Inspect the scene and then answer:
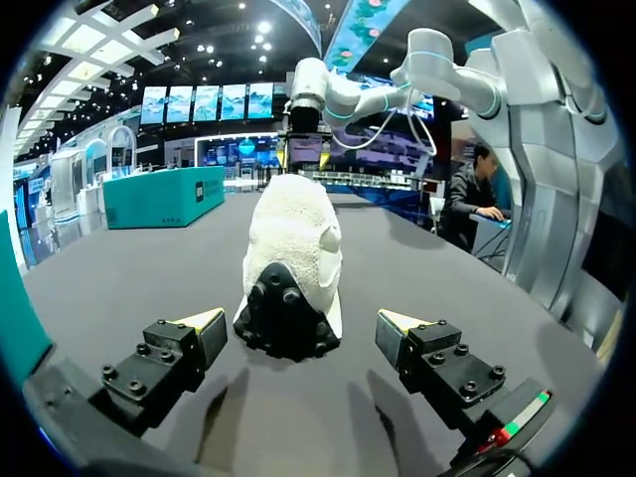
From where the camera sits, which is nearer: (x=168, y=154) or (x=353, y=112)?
(x=353, y=112)

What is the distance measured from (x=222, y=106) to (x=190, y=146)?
124.2 cm

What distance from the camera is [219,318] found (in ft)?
0.297

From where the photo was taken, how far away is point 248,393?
106 millimetres

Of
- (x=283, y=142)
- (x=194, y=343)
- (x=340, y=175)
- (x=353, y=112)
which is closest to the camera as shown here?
(x=194, y=343)

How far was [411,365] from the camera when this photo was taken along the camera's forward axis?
6.5cm

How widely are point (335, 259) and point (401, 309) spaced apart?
11.3 centimetres

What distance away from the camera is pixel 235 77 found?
3800mm

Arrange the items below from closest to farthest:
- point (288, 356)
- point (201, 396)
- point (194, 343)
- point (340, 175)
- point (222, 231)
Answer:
point (194, 343), point (201, 396), point (288, 356), point (222, 231), point (340, 175)

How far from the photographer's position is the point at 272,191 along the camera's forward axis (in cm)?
13.1

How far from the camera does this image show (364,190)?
2649mm

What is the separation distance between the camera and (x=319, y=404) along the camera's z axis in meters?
0.102

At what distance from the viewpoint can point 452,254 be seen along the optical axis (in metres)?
0.342

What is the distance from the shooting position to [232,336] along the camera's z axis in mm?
156

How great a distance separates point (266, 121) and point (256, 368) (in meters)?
5.471

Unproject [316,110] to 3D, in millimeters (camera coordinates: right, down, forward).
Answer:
(12, -289, 417)

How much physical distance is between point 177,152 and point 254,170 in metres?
2.091

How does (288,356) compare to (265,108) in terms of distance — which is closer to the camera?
(288,356)

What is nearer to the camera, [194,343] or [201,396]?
[194,343]

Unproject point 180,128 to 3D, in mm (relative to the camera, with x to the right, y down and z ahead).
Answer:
(-3192, -2671, 3906)

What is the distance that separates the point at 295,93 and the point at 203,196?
0.379 m

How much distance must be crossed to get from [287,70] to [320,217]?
5784 mm

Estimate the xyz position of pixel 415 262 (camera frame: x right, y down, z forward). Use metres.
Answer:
(0.170, 0.040, 0.310)
